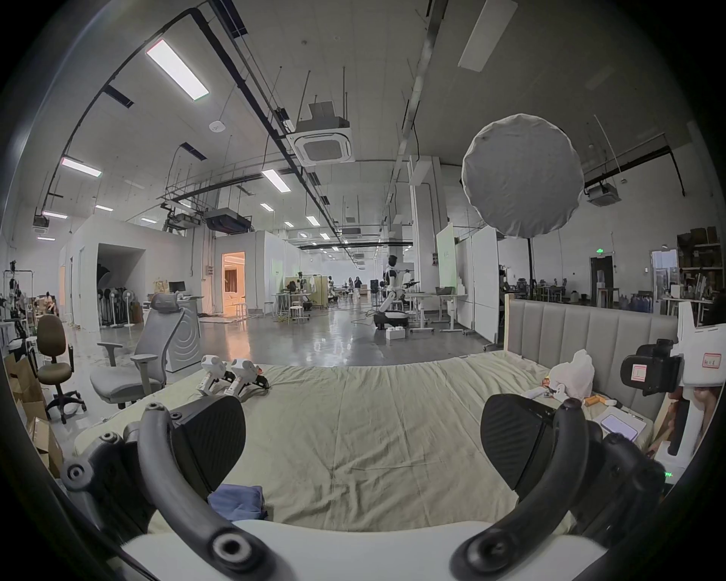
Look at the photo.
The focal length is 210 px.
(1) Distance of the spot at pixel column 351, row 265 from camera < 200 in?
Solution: No
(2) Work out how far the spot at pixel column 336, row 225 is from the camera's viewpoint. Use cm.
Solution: 832.1 cm
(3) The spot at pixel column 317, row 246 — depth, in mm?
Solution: 7671 mm
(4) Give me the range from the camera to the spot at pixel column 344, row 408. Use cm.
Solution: 74.9 cm
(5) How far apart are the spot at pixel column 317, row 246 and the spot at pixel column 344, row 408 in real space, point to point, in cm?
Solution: 741.2 cm
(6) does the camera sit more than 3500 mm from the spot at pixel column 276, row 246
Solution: Yes
